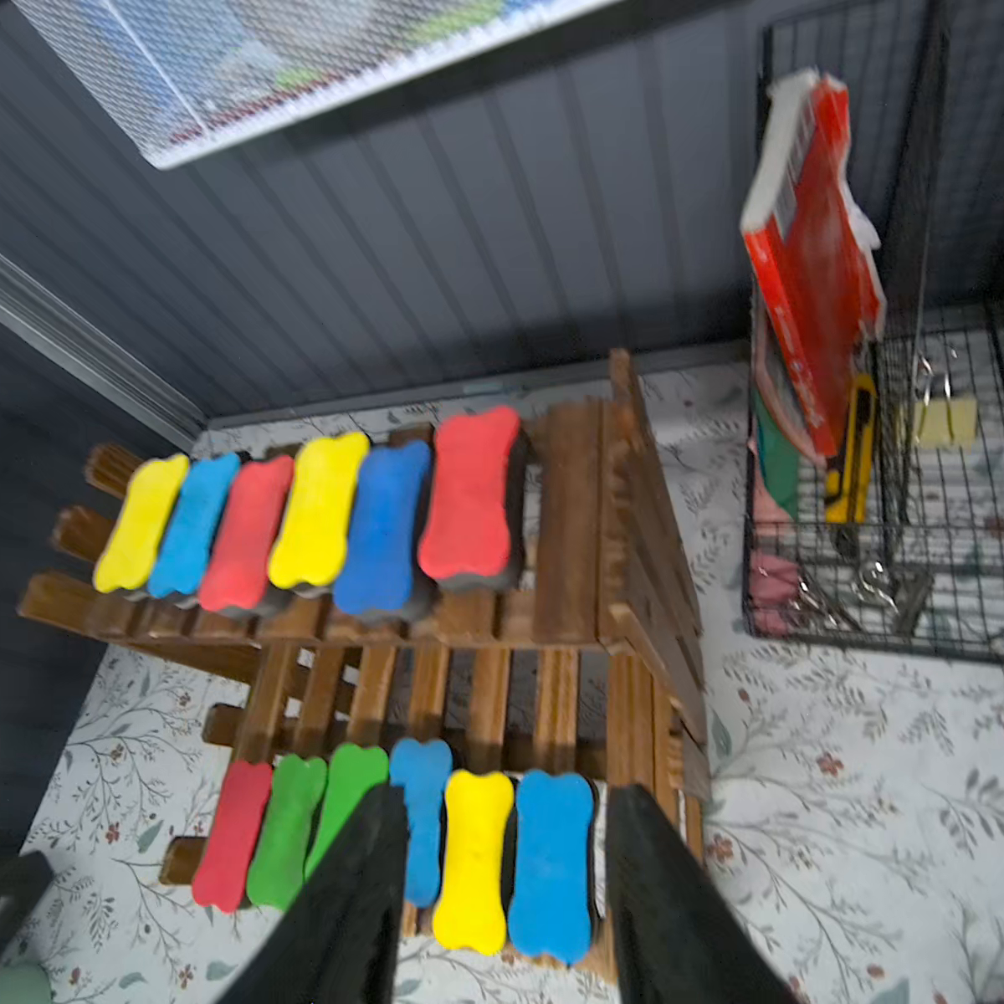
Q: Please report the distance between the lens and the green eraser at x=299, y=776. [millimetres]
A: 332 millimetres.
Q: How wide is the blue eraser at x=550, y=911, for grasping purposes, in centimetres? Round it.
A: 4 centimetres.
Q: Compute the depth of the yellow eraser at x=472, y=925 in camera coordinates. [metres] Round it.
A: 0.27 metres.
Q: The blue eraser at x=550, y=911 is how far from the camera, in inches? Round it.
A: 10 inches.
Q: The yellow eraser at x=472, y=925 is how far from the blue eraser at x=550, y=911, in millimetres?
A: 39 millimetres.
